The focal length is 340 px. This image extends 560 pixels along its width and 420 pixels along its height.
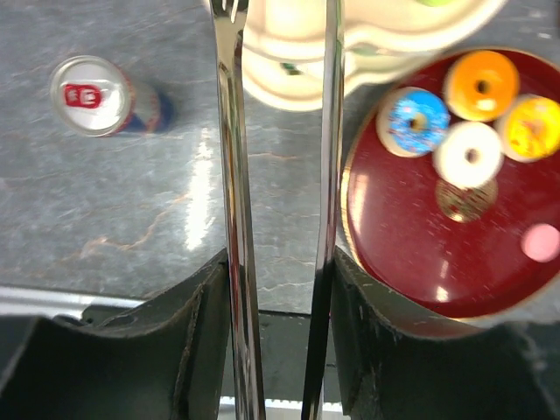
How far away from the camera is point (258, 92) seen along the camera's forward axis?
344 mm

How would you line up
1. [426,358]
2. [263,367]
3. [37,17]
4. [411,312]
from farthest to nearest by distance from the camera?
[263,367], [37,17], [411,312], [426,358]

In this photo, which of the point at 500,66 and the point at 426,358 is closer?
the point at 426,358

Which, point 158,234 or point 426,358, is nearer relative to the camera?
point 426,358

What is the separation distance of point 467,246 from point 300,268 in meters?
0.202

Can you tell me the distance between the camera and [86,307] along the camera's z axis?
390 millimetres

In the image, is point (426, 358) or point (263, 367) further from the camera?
point (263, 367)

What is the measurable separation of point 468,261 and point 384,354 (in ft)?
1.331

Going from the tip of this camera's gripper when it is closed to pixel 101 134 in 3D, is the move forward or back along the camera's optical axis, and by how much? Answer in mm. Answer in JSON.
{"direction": "forward", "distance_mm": 81}

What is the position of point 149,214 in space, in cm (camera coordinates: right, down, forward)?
(-14.9, 0.4, 37.5)

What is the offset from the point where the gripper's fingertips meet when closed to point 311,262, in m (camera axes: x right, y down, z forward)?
(0.033, 0.041, 0.251)

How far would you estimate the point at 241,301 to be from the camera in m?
0.129

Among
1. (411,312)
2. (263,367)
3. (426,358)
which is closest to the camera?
(426,358)

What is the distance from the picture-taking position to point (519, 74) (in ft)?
1.206

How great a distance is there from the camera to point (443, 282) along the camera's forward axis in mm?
414

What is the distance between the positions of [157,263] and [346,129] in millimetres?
258

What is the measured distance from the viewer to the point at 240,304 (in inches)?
5.08

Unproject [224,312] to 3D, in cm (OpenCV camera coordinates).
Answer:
(-2.0, 3.3, 11.0)

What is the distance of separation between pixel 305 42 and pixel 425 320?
0.202 metres

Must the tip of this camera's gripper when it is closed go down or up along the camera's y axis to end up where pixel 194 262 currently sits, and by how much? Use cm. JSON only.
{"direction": "down", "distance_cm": 3.8}

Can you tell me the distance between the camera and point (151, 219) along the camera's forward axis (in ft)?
1.233

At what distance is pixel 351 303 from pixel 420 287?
35.9 centimetres

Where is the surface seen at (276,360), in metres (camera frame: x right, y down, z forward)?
(-0.011, 0.183, 0.417)

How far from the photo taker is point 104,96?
8.86 inches

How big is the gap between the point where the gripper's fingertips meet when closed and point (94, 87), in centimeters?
17.5

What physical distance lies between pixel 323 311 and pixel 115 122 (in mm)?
193

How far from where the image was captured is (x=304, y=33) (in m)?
0.225
